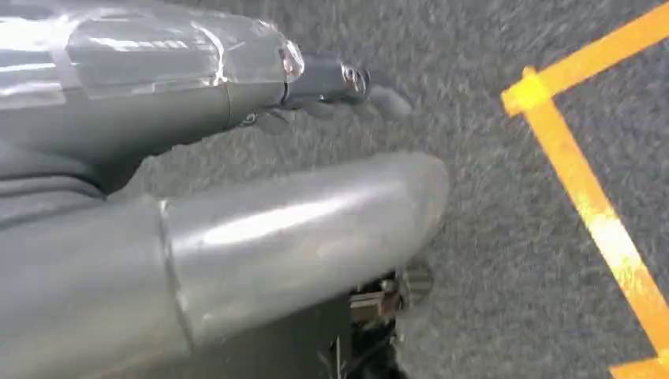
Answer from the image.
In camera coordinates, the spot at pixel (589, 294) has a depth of 0.559 m.
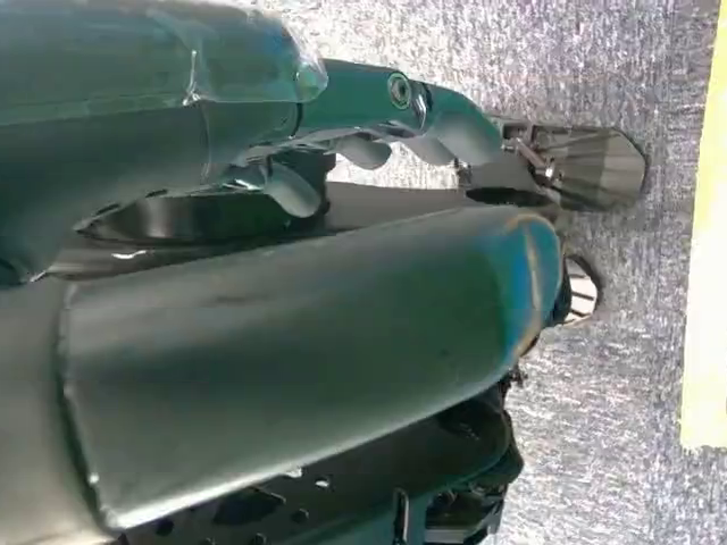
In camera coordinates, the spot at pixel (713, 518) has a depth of 0.568 m.
